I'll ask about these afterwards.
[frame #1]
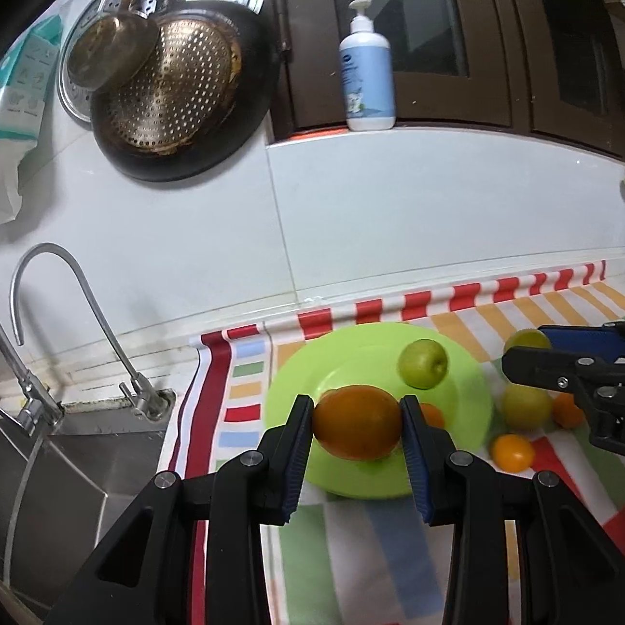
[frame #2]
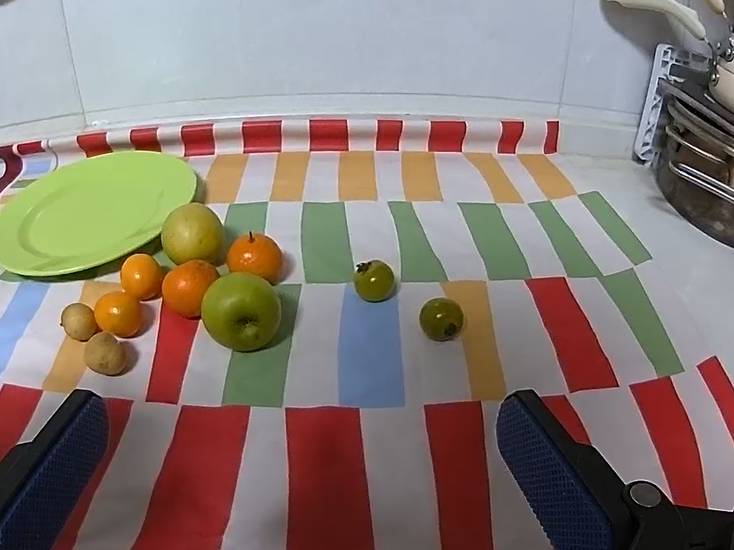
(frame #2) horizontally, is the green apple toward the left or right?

Left

